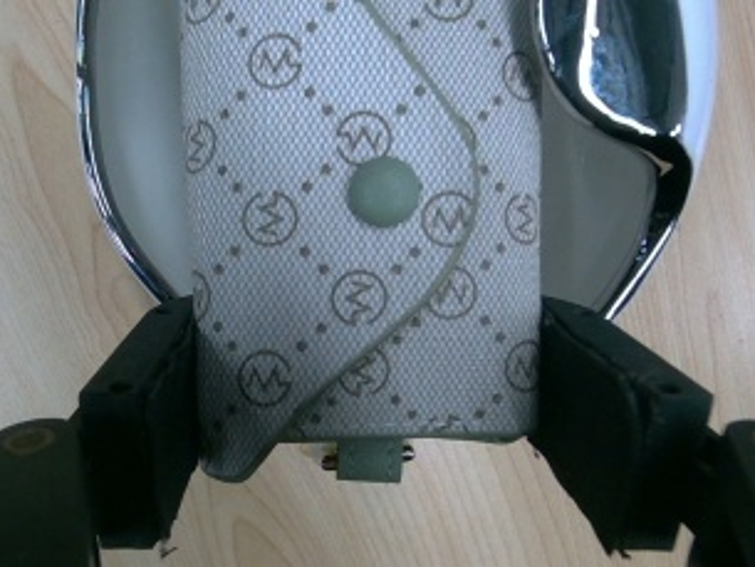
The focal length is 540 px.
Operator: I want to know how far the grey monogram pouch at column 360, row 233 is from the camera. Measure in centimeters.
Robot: approx. 7.8 centimeters
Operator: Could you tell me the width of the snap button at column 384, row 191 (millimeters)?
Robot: approx. 10 millimeters
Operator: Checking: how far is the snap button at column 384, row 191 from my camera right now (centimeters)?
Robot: approx. 7.6 centimeters
